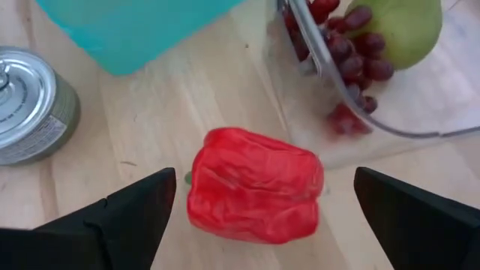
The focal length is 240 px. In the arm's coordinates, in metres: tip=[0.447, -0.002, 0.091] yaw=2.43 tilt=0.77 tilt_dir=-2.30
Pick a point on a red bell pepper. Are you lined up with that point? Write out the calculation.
Red bell pepper: pixel (255, 196)
Where the gripper would land if lowered straight down: (261, 185)
Offset right in the image ≈ -0.003 m
Offset up in the image ≈ -0.005 m
Image right, in the arm's axes = (cos(yaw), sin(yaw)) = (cos(2.43), sin(2.43)) = (-0.757, 0.653)
Image up, in the arm's axes = (-sin(yaw), cos(yaw)) = (-0.653, -0.757)
Move = offset right · image right + offset up · image up = -0.003 · (-0.757, 0.653) + (-0.005) · (-0.653, -0.757) = (0.006, 0.002) m
Target = tip + move = (0.447, -0.002) + (0.006, 0.002) = (0.453, 0.000) m
Distance to move = √(0.006² + 0.002²) = 0.006 m
Lined up (within 0.02 m)? 0.006 < 0.02, so yes
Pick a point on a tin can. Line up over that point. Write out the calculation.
Tin can: pixel (31, 105)
Where the gripper would land if lowered straight down: (261, 185)
Offset right in the image ≈ -0.157 m
Offset up in the image ≈ 0.059 m
Image right, in the arm's axes = (cos(yaw), sin(yaw)) = (cos(2.43), sin(2.43)) = (-0.757, 0.653)
Image up, in the arm's axes = (-sin(yaw), cos(yaw)) = (-0.653, -0.757)
Move = offset right · image right + offset up · image up = -0.157 · (-0.757, 0.653) + 0.059 · (-0.653, -0.757) = (0.080, -0.147) m
Target = tip + move = (0.447, -0.002) + (0.080, -0.147) = (0.527, -0.149) m
Distance to move = √(0.080² + (-0.147)²) = 0.167 m
Lined up before moving (within 0.02 m)? 0.167 ≥ 0.02, so no
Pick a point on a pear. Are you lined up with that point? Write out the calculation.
Pear: pixel (409, 27)
Where the gripper would land if lowered straight down: (261, 185)
Offset right in the image ≈ 0.114 m
Offset up in the image ≈ 0.119 m
Image right, in the arm's axes = (cos(yaw), sin(yaw)) = (cos(2.43), sin(2.43)) = (-0.757, 0.653)
Image up, in the arm's axes = (-sin(yaw), cos(yaw)) = (-0.653, -0.757)
Move = offset right · image right + offset up · image up = 0.114 · (-0.757, 0.653) + 0.119 · (-0.653, -0.757) = (-0.164, -0.016) m
Target = tip + move = (0.447, -0.002) + (-0.164, -0.016) = (0.283, -0.018) m
Distance to move = √((-0.164)² + (-0.016)²) = 0.165 m
Lined up (within 0.02 m)? 0.165 ≥ 0.02, so no
